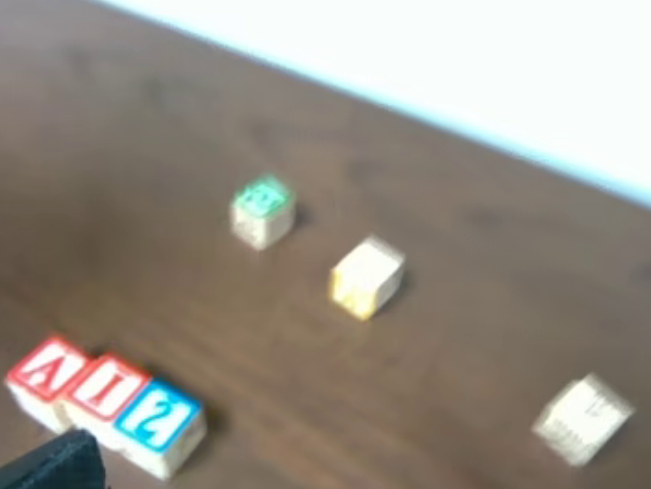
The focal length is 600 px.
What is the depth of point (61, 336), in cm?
34.3
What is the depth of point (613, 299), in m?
0.422
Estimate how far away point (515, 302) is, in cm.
40.7
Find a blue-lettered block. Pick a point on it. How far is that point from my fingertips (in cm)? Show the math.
Where the fingertips would meet: at (385, 477), depth: about 9.5 cm
Blue-lettered block: at (159, 425), depth: about 28.3 cm
Ahead = object depth - fingertip depth = 28.3 - 9.5 = 18.8 cm
Right of the fingertips: about -10.7 cm
Down from the fingertips: about 4.5 cm
Distance = sqrt(ahead^2 + right^2 + down^2) = sqrt(18.8^2 + (-10.7)^2 + 4.5^2) = 22.1 cm
